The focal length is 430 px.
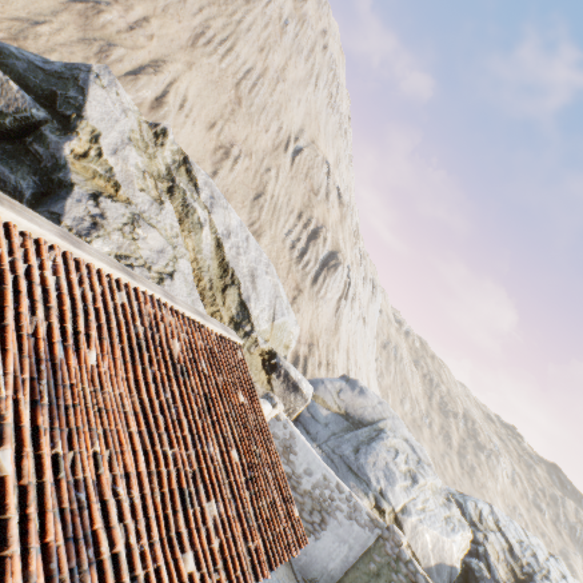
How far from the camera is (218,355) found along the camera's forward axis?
8239 mm

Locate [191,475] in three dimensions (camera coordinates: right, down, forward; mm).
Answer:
(-1241, 2320, 5646)

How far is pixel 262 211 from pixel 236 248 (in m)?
23.8

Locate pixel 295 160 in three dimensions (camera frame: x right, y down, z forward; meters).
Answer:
(0.62, -15.65, 50.36)

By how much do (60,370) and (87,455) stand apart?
0.84 metres

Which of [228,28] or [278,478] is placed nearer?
[278,478]

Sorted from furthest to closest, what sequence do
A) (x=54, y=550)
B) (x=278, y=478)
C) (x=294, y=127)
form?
(x=294, y=127) → (x=278, y=478) → (x=54, y=550)

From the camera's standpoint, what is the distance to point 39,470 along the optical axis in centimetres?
363

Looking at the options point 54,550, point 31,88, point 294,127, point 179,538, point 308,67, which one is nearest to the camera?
point 54,550

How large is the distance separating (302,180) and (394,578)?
42579mm

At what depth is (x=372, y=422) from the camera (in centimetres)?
2073

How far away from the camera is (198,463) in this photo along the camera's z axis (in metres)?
5.87

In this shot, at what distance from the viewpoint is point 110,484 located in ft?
13.9

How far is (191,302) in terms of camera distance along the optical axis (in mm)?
13759

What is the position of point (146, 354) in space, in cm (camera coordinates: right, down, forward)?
(-188, 81, 585)

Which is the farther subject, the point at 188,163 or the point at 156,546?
the point at 188,163

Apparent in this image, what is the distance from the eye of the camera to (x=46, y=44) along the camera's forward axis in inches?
1098

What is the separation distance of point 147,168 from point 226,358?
9088mm

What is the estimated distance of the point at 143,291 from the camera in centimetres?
663

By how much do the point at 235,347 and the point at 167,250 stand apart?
5.94 meters

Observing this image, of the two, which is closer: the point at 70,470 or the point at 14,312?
the point at 70,470

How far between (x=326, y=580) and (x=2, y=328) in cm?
1436

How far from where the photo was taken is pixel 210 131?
38797mm
